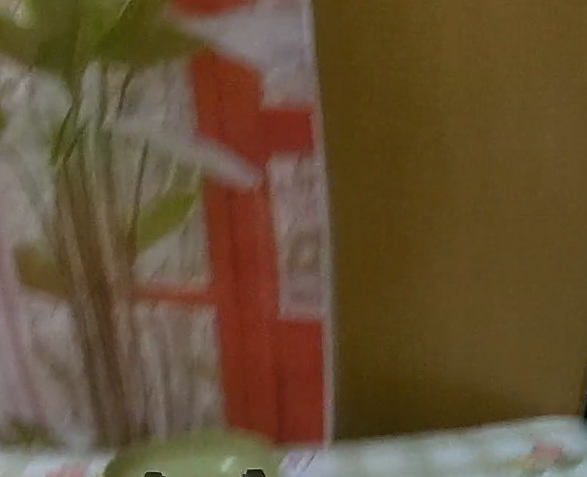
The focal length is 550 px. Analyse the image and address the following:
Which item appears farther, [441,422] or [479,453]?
[441,422]

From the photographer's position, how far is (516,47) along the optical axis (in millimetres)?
520

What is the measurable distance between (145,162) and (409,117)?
0.255 meters

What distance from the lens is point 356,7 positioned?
1.690ft

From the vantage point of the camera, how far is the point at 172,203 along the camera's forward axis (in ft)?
1.682

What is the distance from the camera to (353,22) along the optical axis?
0.519 meters

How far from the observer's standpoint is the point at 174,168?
19.90 inches

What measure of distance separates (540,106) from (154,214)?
0.399m

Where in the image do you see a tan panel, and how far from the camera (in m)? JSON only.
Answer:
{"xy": [454, 165], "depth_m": 0.549}

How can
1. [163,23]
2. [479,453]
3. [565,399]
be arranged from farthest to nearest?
[565,399], [479,453], [163,23]

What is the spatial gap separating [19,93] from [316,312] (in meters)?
0.352

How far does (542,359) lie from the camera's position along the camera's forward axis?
0.580 metres

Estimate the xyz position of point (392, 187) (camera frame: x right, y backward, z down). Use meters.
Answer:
(0.099, -0.556, -0.052)

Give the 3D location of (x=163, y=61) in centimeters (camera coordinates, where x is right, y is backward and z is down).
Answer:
(-10.9, -48.2, -16.2)

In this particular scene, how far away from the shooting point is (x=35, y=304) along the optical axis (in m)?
0.524

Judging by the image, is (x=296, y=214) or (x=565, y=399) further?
(x=565, y=399)

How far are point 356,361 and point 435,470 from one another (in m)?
0.147

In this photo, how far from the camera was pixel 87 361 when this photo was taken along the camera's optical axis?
545mm
